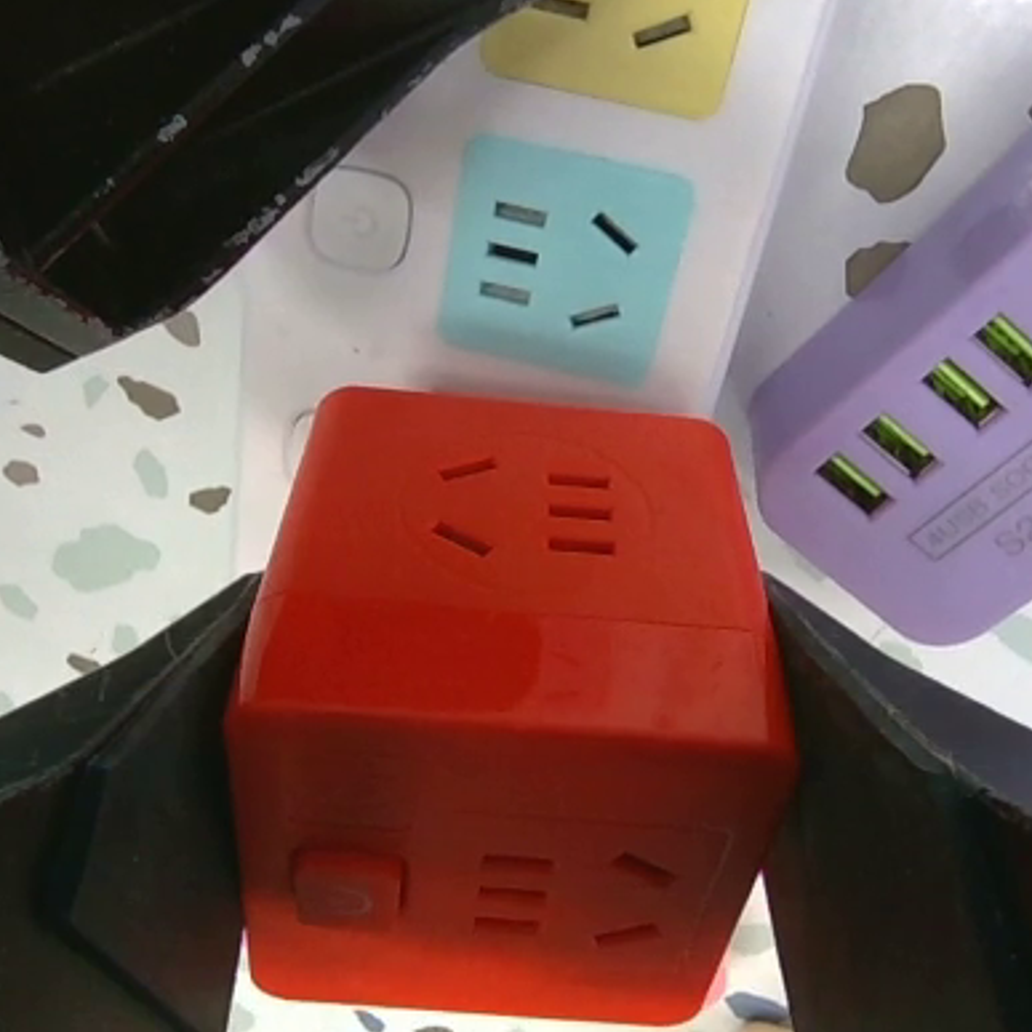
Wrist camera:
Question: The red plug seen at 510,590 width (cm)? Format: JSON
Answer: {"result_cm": 5.7}

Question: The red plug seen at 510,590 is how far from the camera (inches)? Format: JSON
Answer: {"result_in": 4.7}

